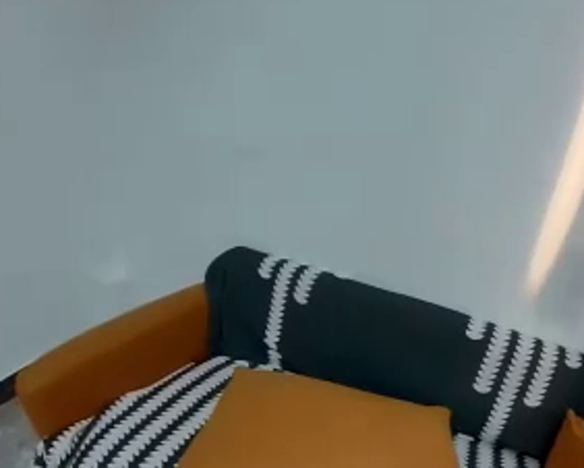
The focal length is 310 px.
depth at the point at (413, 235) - 0.73 m
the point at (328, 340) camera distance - 0.79 m
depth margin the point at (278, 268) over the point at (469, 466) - 0.44 m
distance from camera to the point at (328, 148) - 0.83 m
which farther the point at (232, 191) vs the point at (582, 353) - the point at (232, 191)
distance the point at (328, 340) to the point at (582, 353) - 0.66 m
